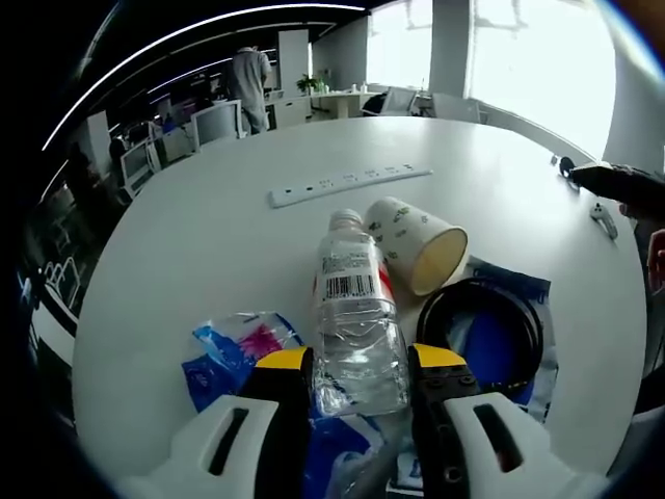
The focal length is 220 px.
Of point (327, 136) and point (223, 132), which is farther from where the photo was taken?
point (223, 132)

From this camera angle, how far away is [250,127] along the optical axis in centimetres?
201.0

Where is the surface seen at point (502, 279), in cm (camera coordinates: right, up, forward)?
(14.3, -2.2, 17.7)

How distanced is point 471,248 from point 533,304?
0.099m

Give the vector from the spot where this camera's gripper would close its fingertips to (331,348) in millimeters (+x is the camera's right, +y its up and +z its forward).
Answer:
(-9, 1, -15)

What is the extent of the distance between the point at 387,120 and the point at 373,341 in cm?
90.2

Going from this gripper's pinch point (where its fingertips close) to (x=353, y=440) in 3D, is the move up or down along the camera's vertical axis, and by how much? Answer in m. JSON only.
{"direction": "down", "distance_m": 0.063}

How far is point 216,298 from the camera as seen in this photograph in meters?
0.182

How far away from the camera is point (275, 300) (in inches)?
7.28

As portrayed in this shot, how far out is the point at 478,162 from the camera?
0.454 m

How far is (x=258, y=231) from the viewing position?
0.837 feet

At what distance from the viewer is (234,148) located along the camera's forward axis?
0.563 meters

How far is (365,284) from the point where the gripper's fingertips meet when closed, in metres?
0.036

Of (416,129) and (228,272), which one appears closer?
(228,272)

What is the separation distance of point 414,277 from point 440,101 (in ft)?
4.693

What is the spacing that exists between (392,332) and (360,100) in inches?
134.67

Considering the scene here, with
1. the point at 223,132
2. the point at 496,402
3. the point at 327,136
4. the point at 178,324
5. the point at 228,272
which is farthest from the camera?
the point at 223,132

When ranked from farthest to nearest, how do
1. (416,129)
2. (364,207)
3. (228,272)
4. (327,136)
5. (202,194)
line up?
(416,129) > (327,136) > (202,194) > (364,207) > (228,272)

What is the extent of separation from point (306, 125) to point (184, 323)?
78.5 centimetres

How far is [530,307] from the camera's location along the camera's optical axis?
14.4 centimetres

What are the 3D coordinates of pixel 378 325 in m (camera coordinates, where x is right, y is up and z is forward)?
(0.014, -0.038, 0.116)

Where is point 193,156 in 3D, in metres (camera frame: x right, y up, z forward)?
(-0.585, 0.362, 0.585)

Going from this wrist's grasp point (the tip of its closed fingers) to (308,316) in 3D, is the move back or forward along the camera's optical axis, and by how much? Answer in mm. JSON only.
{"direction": "forward", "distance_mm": 50}

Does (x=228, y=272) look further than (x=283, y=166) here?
No

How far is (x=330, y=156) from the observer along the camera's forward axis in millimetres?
433

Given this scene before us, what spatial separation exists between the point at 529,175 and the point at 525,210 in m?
0.287

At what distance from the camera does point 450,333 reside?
15.2cm
